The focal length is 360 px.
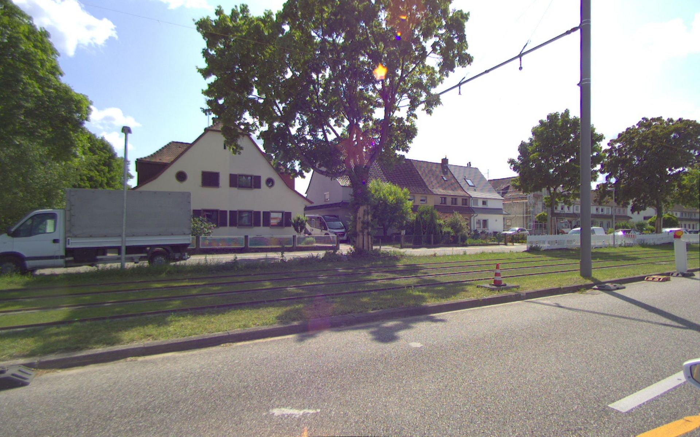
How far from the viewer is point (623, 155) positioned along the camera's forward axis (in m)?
38.4

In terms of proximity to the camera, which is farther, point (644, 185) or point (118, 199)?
point (644, 185)

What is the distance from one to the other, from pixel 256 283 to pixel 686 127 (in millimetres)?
39996

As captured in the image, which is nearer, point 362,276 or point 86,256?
point 362,276

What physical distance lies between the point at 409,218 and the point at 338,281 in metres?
26.1

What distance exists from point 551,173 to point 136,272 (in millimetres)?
24786

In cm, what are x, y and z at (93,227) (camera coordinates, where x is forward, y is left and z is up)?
(1206, 870, -21)

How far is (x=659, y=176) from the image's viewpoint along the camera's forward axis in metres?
34.5

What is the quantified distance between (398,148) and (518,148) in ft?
35.4

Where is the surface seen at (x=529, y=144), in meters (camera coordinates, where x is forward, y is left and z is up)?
(26.40, -12.99, 5.46)

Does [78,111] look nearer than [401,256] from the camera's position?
Yes

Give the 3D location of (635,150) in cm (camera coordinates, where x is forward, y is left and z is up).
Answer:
(3571, -2814, 673)

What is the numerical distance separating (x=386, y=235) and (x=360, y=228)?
22.8 m

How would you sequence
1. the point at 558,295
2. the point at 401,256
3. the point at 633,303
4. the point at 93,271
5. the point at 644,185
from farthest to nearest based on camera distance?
the point at 644,185 > the point at 401,256 > the point at 93,271 > the point at 558,295 > the point at 633,303

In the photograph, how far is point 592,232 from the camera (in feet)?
92.2

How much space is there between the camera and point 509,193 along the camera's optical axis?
5456 cm

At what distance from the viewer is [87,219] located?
39.3 ft

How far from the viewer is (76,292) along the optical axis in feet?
27.1

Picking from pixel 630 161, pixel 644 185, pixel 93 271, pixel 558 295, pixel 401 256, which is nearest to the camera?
pixel 558 295

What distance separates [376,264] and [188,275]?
679cm

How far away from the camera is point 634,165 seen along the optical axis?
3331 cm

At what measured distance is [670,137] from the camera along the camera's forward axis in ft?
105

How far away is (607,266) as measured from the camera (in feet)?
44.2
